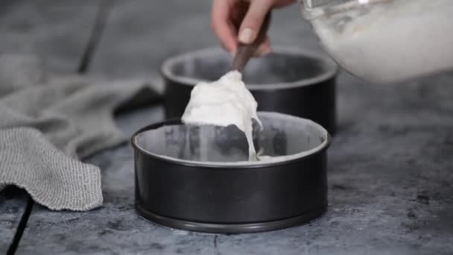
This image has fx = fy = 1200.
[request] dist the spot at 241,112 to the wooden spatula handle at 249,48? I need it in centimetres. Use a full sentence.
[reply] The spot at 241,112 and the wooden spatula handle at 249,48 sit about 11.9 centimetres from each other.
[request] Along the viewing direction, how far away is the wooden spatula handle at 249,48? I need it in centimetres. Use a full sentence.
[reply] The camera sees the wooden spatula handle at 249,48 at a depth of 124.4 centimetres.
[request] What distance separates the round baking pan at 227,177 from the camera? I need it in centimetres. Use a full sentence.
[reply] In camera coordinates, the round baking pan at 227,177 has a depth of 107.6 centimetres.
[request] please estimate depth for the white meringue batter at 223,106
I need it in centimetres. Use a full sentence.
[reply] The estimated depth of the white meringue batter at 223,106 from the camera is 113.7 centimetres.
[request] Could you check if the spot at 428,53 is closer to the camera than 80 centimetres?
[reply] no
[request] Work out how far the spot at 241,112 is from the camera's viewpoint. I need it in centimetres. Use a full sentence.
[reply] The range from the camera to the spot at 241,112 is 114.7 centimetres.
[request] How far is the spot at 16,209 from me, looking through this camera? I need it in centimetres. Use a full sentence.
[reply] The range from the camera to the spot at 16,209 is 118.2 centimetres.
